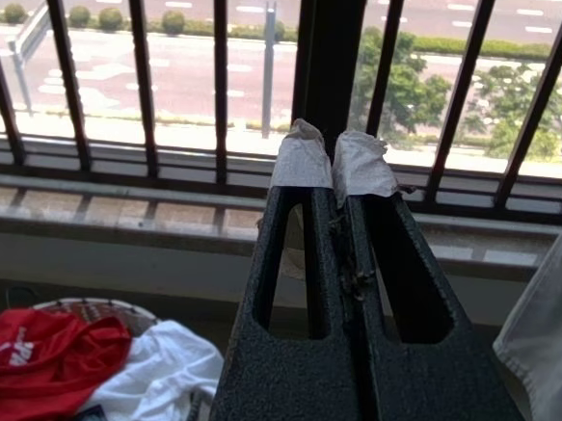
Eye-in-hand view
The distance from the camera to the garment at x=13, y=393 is 75.9 cm.
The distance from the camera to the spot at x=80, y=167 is 114.3 cm.
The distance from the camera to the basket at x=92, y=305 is 94.0 cm.
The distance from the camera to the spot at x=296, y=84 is 103.6 cm.
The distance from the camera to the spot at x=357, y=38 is 95.4 cm.
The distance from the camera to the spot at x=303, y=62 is 99.1 cm.
